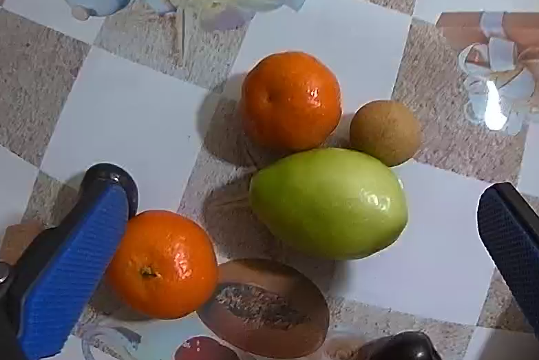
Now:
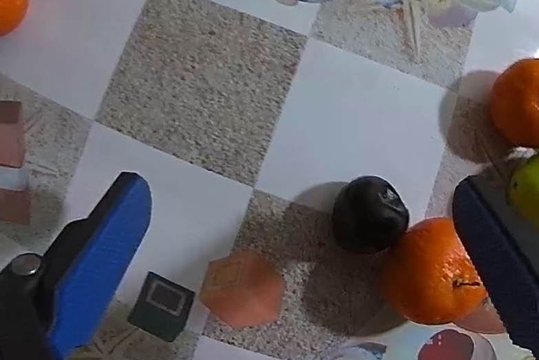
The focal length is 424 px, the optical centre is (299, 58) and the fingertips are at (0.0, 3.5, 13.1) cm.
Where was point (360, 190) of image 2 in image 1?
[90, 173]
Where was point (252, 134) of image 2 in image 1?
[42, 125]
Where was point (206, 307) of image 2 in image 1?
[3, 264]
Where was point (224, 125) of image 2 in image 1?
[25, 117]
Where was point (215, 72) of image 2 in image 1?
[25, 75]
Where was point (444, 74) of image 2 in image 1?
[208, 76]
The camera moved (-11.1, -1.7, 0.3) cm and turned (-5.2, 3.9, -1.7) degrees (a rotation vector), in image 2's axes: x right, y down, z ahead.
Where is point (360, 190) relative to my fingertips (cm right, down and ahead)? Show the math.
Same point in image 1: (90, 173)
Lens distortion: too large to triangulate
Estimated depth ≈ 13.7 cm
Right of the camera ≈ 2.1 cm
Down from the camera ≈ 4.4 cm
From the fingertips = (right, down, depth) - fingertips = (2.1, 4.4, 13.7) - (0.0, 3.5, 13.1) = (2.1, 0.9, 0.6) cm
Would the fingertips close on that exact spot? maybe
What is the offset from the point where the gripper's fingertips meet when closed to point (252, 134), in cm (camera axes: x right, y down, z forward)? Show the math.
Same point in image 1: (42, 125)
Lens distortion: too large to triangulate
Estimated depth ≈ 15.6 cm
Right of the camera = (x - centre x) * depth / focal length = (252 - 299) * 15.6 / 424 = -1.7 cm
Down from the camera = (y - centre y) * depth / focal length = (134 - 58) * 15.6 / 424 = 2.8 cm
From the fingertips = (right, down, depth) - fingertips = (-1.7, 2.8, 15.6) - (0.0, 3.5, 13.1) = (-1.7, -0.7, 2.5) cm
Would the fingertips close on that exact spot? no
